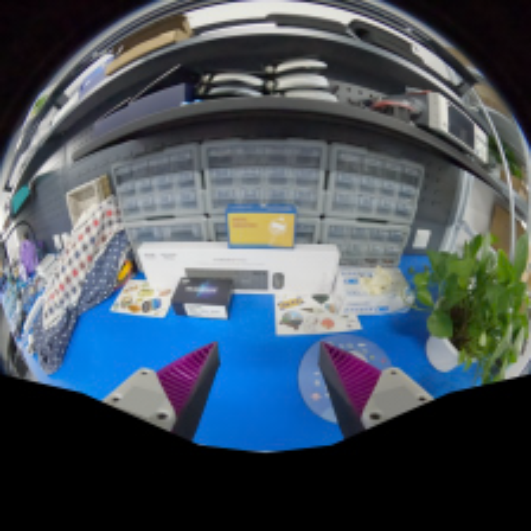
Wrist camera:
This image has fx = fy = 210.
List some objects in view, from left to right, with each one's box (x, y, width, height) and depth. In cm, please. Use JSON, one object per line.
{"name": "sticker sheet", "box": [111, 280, 62, 38], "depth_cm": 52.9}
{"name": "clear plastic drawer cabinet", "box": [111, 145, 93, 75], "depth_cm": 45.0}
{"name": "white keyboard box", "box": [137, 242, 202, 52], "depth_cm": 49.8}
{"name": "black small box", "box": [171, 277, 64, 43], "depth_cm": 47.0}
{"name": "clear plastic drawer cabinet", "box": [201, 140, 126, 76], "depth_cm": 43.3}
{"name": "yellow and blue box", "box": [225, 204, 71, 45], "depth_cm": 44.1}
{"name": "sticker sheet", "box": [275, 294, 85, 40], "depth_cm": 49.2}
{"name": "clear plastic drawer cabinet", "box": [322, 218, 88, 50], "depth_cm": 53.0}
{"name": "clear plastic drawer cabinet", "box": [325, 145, 99, 80], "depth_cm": 43.0}

